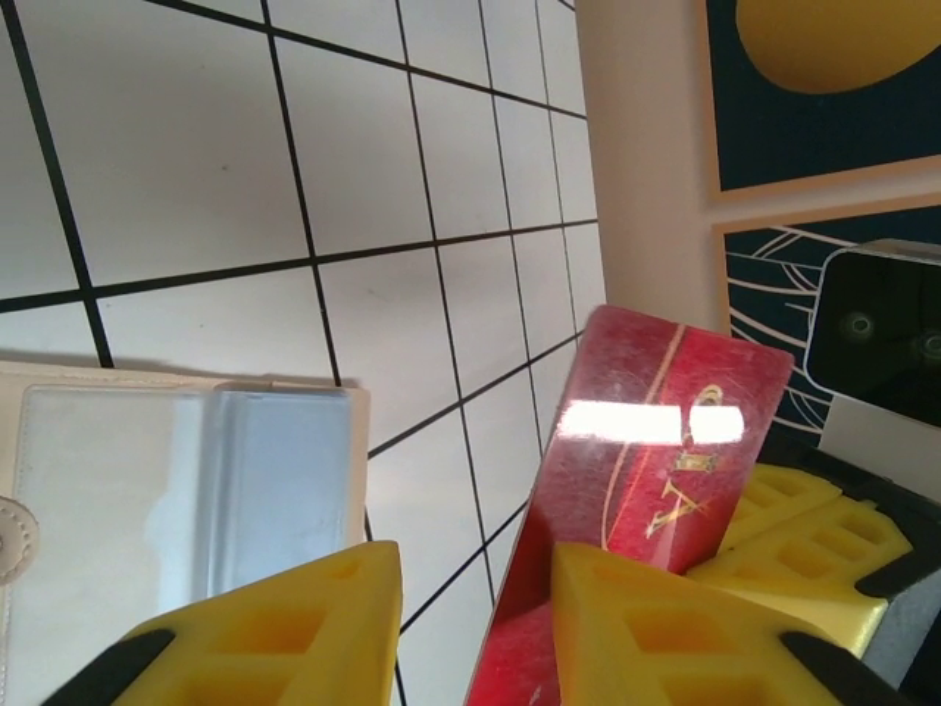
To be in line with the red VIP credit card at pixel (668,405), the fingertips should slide 0.031 metres to the right.
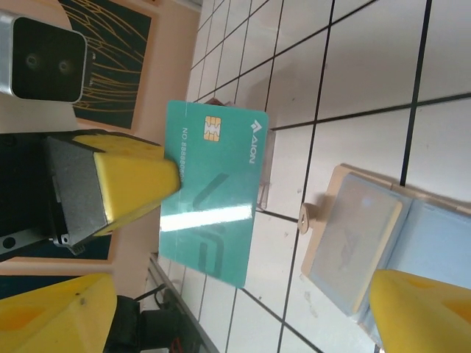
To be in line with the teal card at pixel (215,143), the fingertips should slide 0.011 metres to the left.
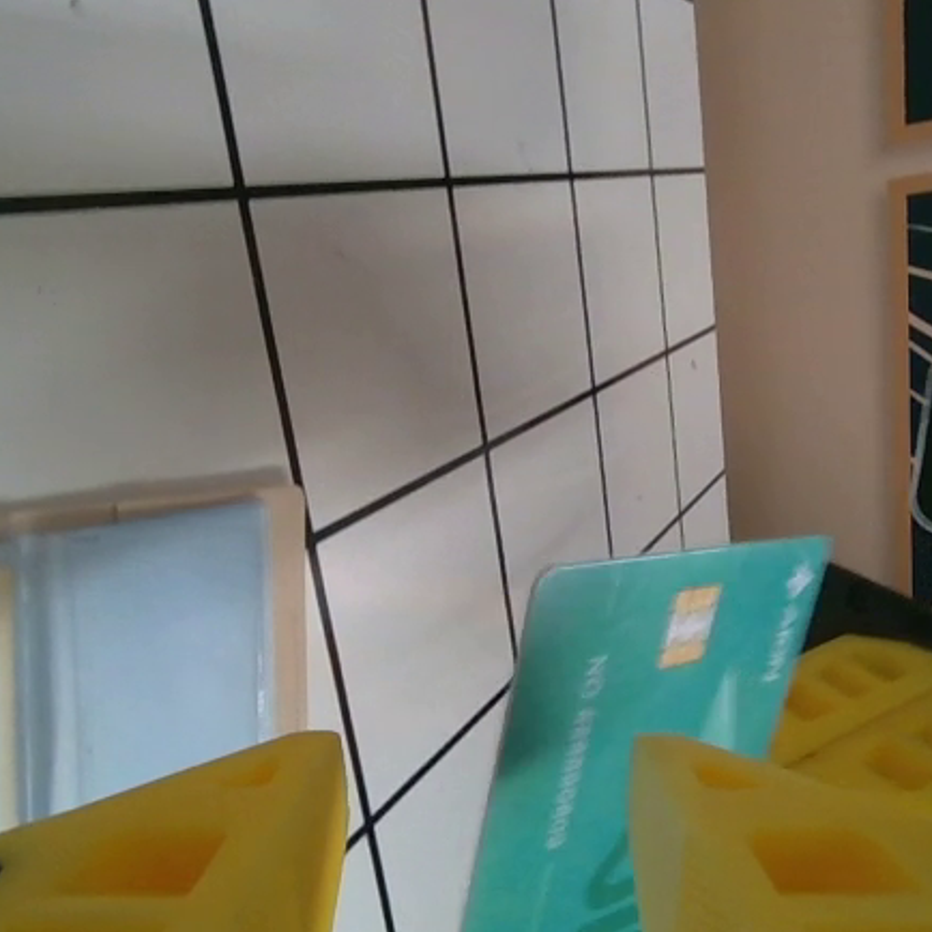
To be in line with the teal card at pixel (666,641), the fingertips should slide 0.022 metres to the right.
